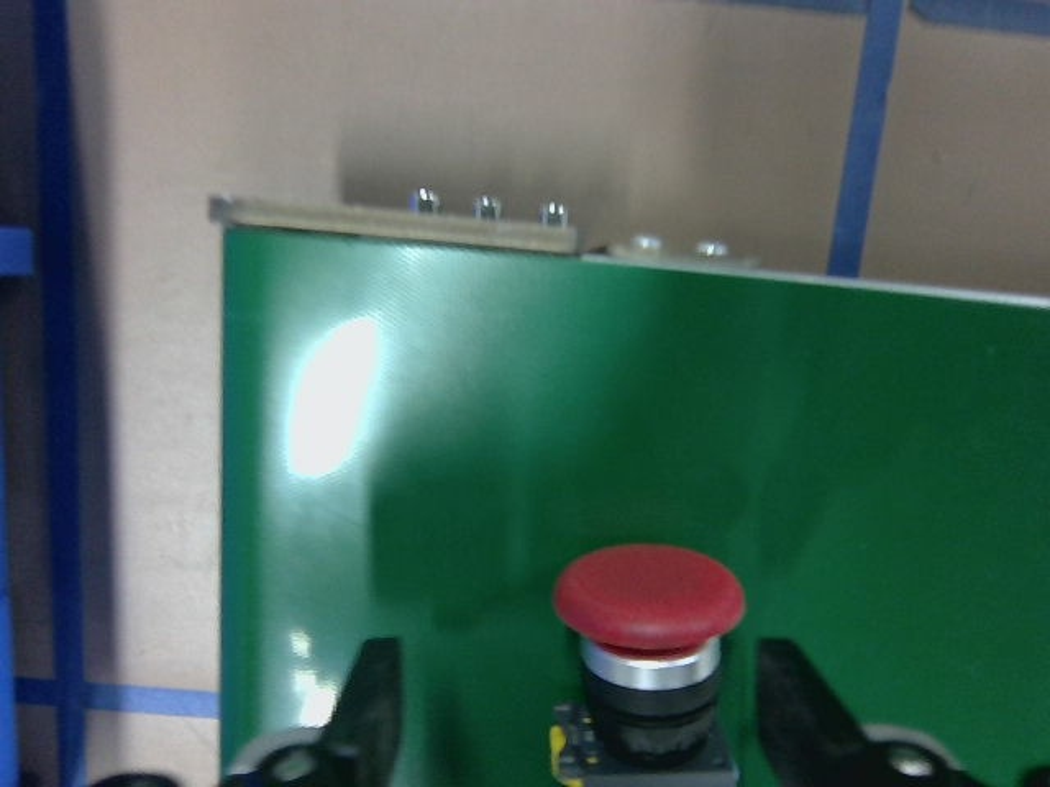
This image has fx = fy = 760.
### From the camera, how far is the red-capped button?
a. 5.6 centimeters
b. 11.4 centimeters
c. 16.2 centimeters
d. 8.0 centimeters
c

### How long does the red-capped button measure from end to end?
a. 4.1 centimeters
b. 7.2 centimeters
a

